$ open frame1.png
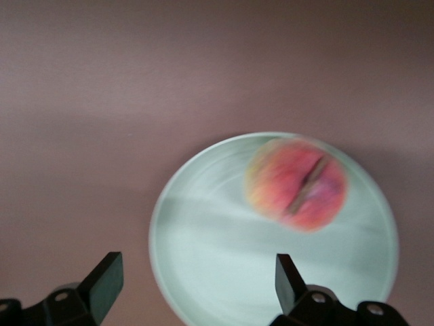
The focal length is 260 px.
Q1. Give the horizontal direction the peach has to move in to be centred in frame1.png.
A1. left

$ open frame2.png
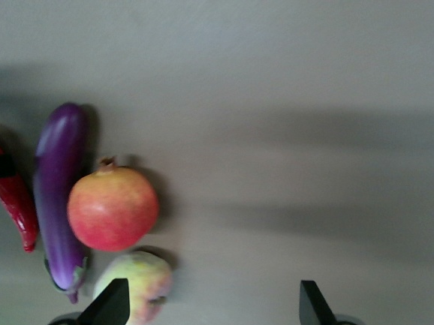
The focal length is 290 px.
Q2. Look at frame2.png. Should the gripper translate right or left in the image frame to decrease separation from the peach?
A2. left

